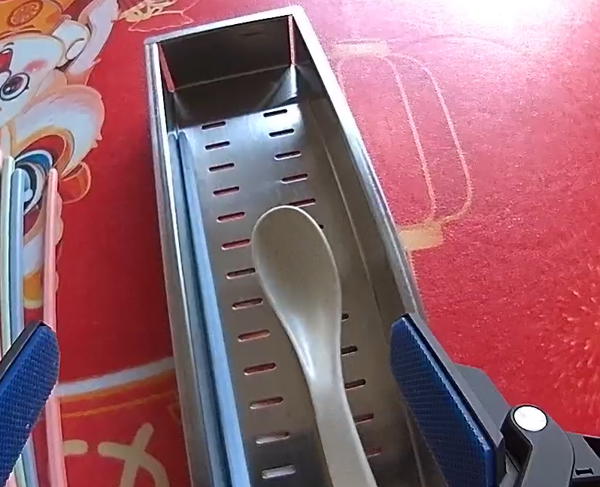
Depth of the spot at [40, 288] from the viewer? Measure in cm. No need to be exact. The spot at [40, 288] sits about 22cm away.
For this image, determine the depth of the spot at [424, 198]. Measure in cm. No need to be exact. About 24cm from the camera.
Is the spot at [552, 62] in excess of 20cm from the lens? Yes.
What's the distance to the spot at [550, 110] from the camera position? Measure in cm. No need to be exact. 27cm from the camera.
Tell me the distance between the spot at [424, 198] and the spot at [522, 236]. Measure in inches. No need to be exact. roughly 2in
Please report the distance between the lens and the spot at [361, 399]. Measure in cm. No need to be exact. 20cm from the camera.
